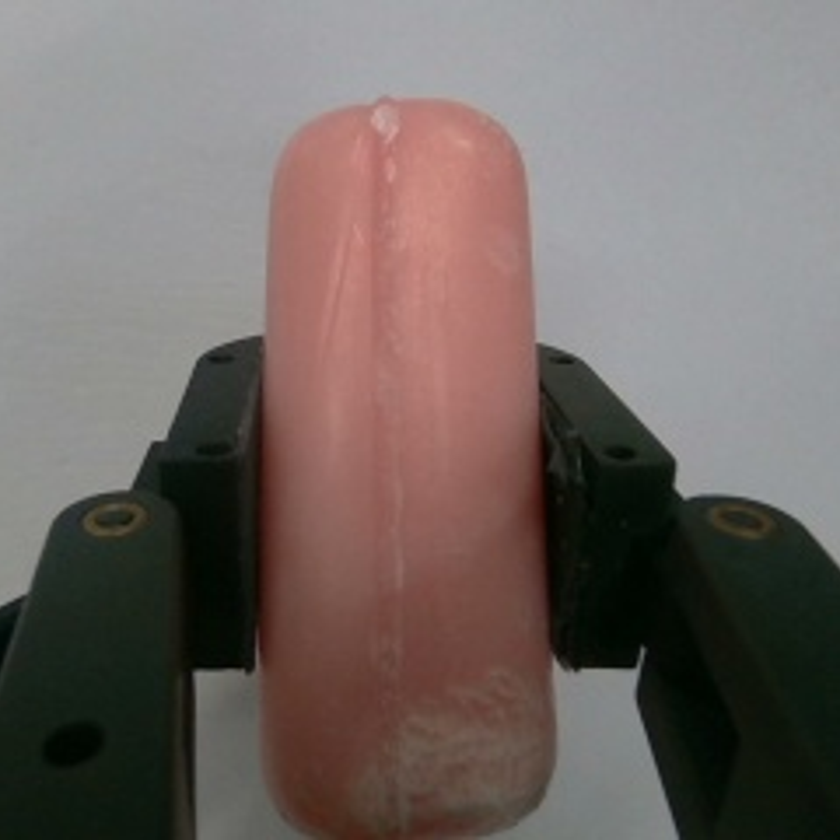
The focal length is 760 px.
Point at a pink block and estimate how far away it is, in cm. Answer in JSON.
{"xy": [404, 659], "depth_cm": 7.6}
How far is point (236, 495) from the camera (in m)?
0.079
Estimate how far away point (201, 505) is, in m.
0.080
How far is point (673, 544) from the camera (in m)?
0.075
